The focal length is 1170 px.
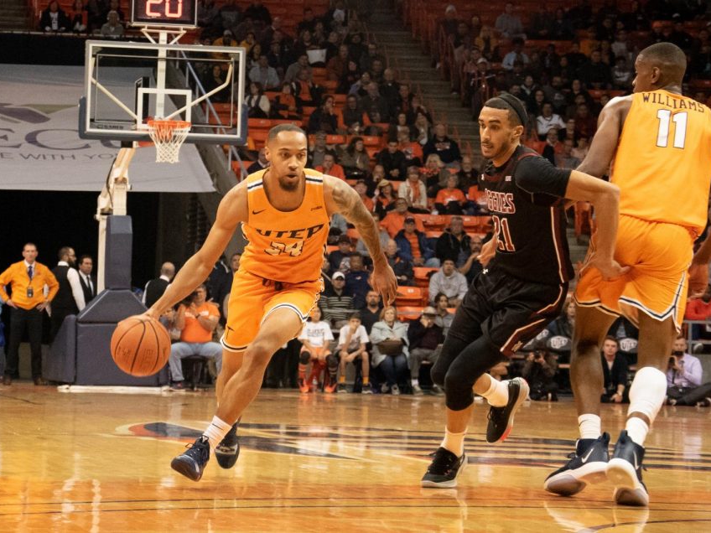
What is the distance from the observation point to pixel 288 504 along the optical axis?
522cm

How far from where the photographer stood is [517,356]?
16276mm

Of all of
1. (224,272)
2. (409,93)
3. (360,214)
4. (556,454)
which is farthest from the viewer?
(409,93)

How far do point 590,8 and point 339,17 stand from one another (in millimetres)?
5332

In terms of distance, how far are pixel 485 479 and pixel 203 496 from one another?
1.73 meters

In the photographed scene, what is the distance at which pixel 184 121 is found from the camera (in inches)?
559

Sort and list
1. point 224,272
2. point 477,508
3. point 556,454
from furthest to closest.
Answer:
point 224,272 > point 556,454 > point 477,508

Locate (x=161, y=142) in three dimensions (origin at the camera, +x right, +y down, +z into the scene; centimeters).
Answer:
(-226, -144, 1358)

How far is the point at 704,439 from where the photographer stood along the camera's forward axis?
1019cm

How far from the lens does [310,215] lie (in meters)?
6.26

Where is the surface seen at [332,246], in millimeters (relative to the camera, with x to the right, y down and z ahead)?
(-345, -295, 17485)

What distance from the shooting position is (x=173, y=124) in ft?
44.6

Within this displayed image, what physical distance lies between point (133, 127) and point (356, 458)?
24.8ft

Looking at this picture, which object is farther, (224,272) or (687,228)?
(224,272)

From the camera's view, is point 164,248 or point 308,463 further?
point 164,248

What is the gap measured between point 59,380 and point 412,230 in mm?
5913

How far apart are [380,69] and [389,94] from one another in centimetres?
67

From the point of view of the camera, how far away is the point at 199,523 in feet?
15.3

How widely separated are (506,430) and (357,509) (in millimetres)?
1512

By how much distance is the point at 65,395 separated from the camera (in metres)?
13.5

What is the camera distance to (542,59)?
2263 centimetres

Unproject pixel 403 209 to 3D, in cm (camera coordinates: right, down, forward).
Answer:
(75, -88, 1814)

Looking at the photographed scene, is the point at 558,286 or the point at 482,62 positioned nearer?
the point at 558,286
